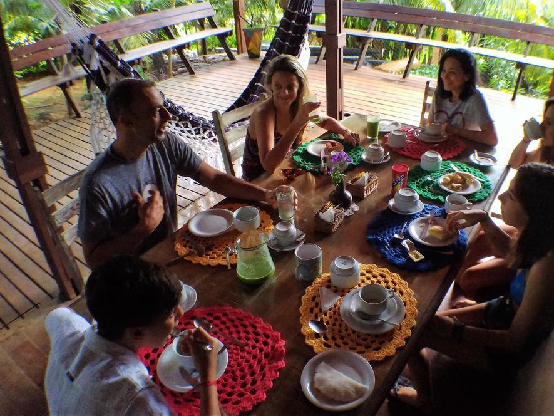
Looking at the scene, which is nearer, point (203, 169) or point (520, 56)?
point (203, 169)

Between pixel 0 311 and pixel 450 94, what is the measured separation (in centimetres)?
281

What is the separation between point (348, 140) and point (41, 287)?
200 centimetres

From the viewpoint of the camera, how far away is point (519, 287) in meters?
1.30

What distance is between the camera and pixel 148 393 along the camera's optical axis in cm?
85

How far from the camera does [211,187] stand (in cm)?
188

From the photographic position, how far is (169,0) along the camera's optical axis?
286 inches

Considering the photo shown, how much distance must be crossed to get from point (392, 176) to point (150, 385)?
4.04ft

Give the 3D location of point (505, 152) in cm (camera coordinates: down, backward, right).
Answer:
(-38, -279, 157)

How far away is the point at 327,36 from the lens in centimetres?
312

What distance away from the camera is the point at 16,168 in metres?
1.99

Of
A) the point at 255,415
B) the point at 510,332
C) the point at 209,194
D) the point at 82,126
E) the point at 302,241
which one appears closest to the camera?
the point at 255,415

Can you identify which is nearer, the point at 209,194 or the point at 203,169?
the point at 203,169

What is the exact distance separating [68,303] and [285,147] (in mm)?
1507

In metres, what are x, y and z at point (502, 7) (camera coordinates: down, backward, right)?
(-2.93, -5.94, 3.30)

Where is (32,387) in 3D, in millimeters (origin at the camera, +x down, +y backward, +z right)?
(814, -1932, -1105)

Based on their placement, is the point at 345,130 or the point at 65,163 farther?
the point at 65,163

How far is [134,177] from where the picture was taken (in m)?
1.66

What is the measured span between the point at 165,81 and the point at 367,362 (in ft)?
18.4

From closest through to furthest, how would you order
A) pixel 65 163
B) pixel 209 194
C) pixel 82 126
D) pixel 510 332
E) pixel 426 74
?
pixel 510 332 < pixel 209 194 < pixel 65 163 < pixel 82 126 < pixel 426 74

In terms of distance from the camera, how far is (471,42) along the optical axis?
4795 millimetres

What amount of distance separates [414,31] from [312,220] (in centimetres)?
666

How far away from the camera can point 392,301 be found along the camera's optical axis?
1.16 meters
